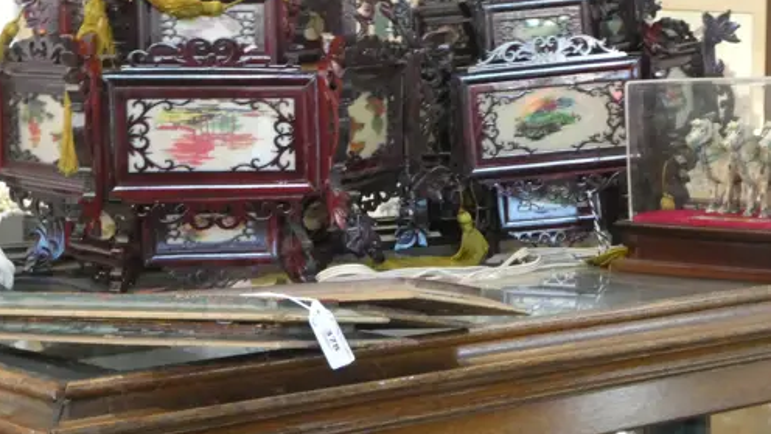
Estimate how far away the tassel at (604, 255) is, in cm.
163.7
